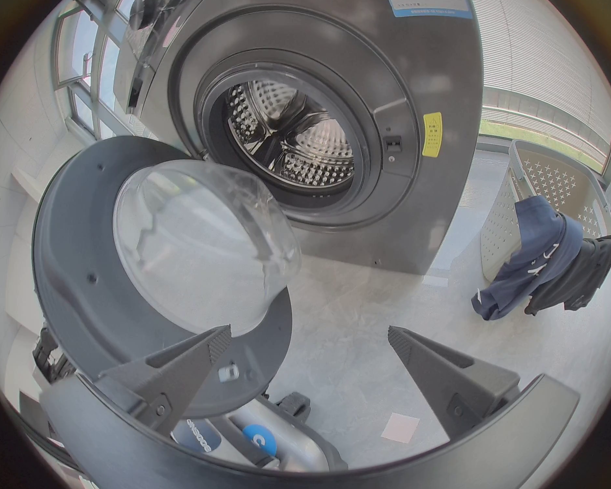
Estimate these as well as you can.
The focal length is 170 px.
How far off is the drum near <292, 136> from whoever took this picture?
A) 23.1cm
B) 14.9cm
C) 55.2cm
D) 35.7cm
C
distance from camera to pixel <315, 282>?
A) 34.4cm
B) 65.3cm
B
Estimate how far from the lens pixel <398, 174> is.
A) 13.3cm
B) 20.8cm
B
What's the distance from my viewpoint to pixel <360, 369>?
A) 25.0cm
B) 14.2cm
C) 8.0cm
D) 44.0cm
D
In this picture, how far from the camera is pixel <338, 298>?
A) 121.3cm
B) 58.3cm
B
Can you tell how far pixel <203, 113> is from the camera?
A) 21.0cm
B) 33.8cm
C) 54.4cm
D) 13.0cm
A
